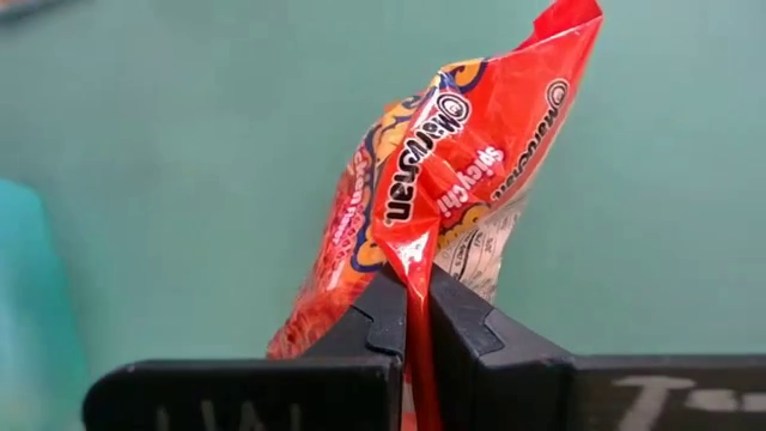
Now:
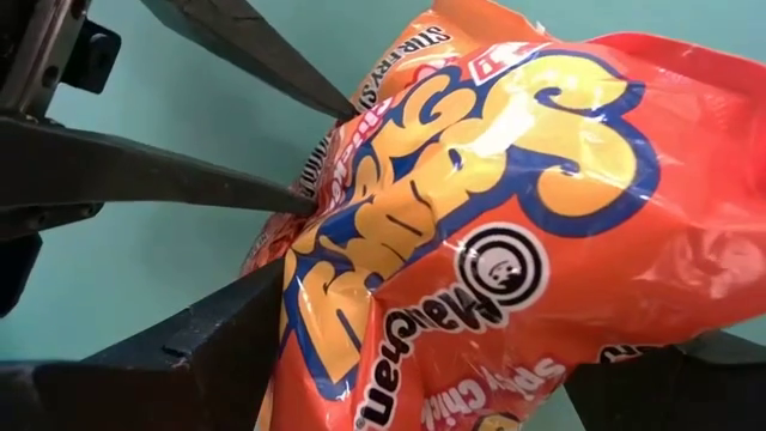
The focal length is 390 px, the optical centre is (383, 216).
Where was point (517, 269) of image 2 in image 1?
moved
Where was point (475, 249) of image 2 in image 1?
moved
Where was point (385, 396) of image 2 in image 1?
moved
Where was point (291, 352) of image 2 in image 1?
moved
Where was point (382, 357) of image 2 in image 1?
moved
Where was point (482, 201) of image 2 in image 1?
moved
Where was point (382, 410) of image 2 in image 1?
moved
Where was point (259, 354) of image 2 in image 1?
on the gripper
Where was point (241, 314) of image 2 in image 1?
on the gripper
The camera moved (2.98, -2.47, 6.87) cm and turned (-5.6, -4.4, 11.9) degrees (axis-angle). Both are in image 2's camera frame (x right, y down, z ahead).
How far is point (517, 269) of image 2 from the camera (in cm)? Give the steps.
Same point in image 1: it moved, so can't triangulate
Depth ≈ 6.0 cm
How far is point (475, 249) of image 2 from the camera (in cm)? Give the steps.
Same point in image 1: it moved, so can't triangulate
Depth ≈ 6.2 cm
